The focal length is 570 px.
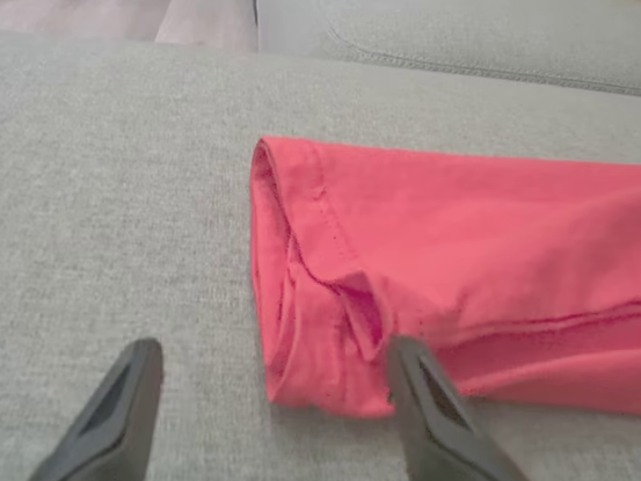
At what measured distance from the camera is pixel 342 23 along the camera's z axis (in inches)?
24.50

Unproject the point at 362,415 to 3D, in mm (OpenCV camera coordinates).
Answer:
(10, 43, 136)

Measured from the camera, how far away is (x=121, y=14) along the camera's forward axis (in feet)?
5.377

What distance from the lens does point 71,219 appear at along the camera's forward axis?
18.4cm

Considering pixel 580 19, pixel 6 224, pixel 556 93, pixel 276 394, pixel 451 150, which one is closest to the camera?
pixel 276 394

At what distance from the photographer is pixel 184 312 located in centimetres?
15.9

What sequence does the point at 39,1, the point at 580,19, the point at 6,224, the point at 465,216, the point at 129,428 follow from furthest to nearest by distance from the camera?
the point at 39,1
the point at 580,19
the point at 465,216
the point at 6,224
the point at 129,428

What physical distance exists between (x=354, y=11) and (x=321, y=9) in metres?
0.053

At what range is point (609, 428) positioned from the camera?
0.155 meters

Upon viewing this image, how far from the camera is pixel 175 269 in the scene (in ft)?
0.568

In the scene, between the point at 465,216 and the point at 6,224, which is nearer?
the point at 6,224

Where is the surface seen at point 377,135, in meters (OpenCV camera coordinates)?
(0.025, -0.047, 0.270)

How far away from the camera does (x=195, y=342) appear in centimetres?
15.1

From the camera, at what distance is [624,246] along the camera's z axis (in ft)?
0.641

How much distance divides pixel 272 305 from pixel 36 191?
100 mm

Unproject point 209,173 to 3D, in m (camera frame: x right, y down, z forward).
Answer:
(-0.043, -0.025, 0.219)

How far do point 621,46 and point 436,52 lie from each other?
21.9 cm

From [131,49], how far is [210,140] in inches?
5.35

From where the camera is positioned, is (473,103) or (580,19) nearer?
(473,103)

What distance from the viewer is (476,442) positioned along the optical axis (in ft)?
0.262

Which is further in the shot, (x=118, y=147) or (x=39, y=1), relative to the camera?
(x=39, y=1)

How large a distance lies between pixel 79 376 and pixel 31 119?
0.145 metres

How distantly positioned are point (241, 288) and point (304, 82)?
181 millimetres
